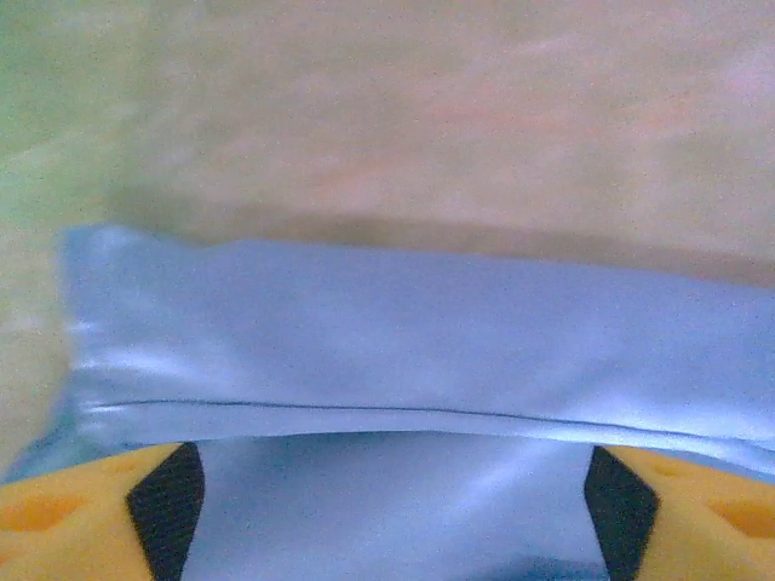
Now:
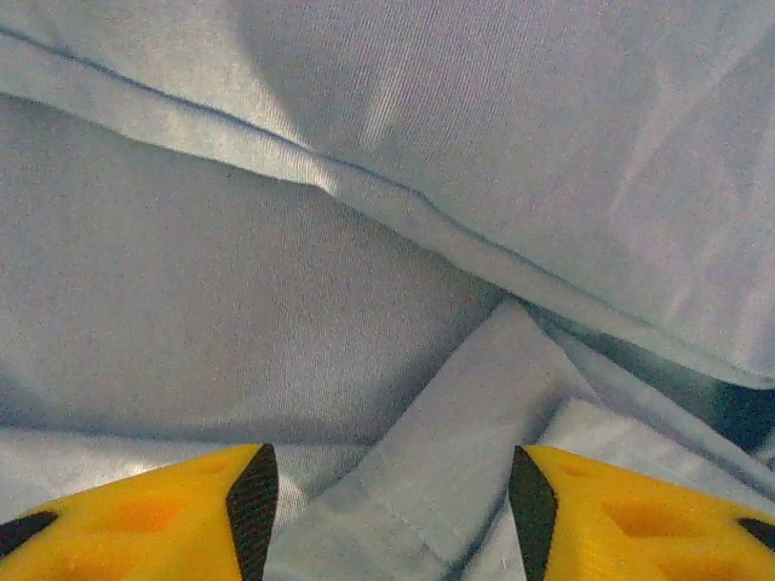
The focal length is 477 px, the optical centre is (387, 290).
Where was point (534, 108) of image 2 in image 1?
out of view
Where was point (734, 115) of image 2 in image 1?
out of view
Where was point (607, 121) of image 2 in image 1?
out of view
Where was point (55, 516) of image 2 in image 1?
on the gripper
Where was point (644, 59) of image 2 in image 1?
out of view
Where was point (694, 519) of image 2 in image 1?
on the gripper
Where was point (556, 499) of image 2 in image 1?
on the gripper
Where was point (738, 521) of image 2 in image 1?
on the gripper
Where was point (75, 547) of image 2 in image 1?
on the gripper
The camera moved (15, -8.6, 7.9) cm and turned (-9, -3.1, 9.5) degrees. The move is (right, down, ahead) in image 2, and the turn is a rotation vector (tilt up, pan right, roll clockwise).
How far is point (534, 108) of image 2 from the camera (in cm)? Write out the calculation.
Same point in image 1: out of view, so can't triangulate
Depth by eye ≈ 10.3 cm
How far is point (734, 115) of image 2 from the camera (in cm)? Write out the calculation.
Same point in image 1: out of view, so can't triangulate
Depth by eye ≈ 10.7 cm
